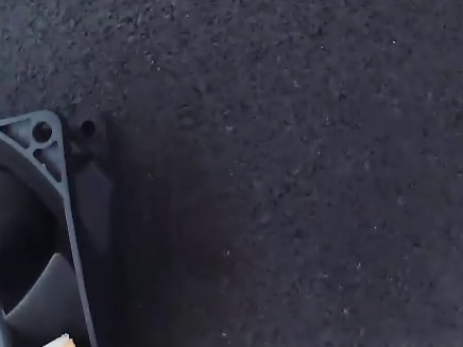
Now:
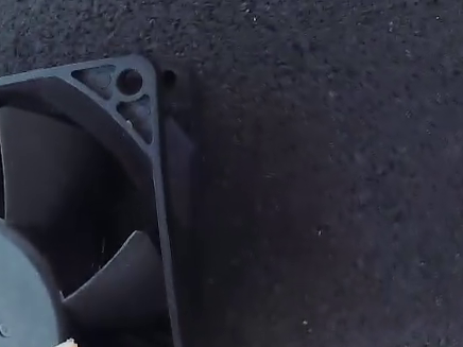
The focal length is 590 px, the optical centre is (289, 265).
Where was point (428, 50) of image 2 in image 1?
[314, 78]
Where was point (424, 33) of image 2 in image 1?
[309, 63]
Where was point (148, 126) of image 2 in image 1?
[58, 167]
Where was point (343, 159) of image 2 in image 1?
[243, 186]
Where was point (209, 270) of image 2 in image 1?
[136, 293]
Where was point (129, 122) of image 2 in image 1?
[43, 165]
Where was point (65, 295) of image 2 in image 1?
[6, 313]
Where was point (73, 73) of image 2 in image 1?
[1, 128]
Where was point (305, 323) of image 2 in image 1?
[224, 337]
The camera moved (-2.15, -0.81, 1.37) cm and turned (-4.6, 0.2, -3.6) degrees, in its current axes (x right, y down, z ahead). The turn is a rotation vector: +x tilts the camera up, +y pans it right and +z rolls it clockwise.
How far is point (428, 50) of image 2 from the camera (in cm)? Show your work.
Match in image 1: (314, 78)
Lens distortion: too large to triangulate
Estimated depth ≈ 11.7 cm
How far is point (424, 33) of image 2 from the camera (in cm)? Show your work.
Match in image 1: (309, 63)
Lens distortion: too large to triangulate
Estimated depth ≈ 11.5 cm
